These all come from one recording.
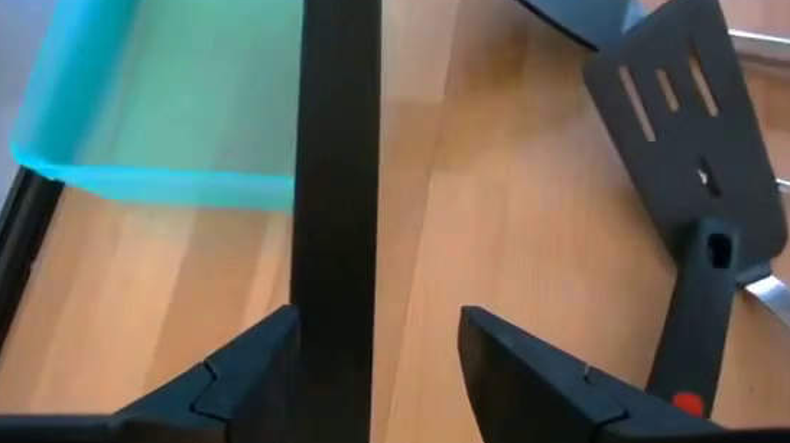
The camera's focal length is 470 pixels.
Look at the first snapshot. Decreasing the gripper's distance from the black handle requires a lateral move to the right.
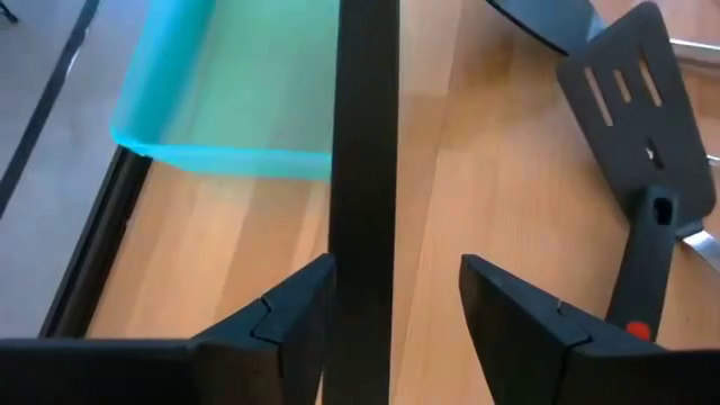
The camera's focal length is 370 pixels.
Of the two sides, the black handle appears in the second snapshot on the right.
